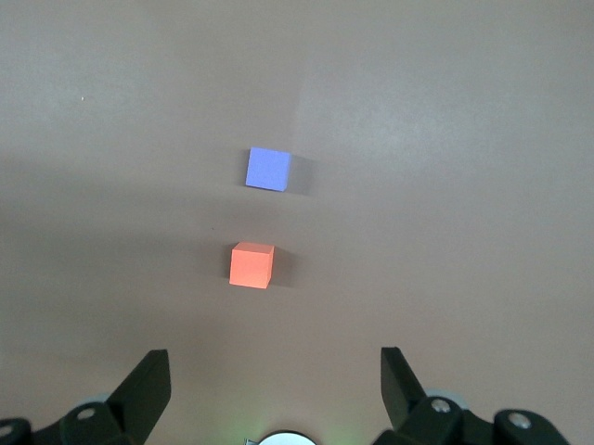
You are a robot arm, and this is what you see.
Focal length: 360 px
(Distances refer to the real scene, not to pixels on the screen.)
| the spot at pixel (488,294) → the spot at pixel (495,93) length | 13.5 in. |
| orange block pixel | (251,265) |
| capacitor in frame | NO. |
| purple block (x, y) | (267,169) |
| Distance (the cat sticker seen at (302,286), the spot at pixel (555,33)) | Not in the image. |
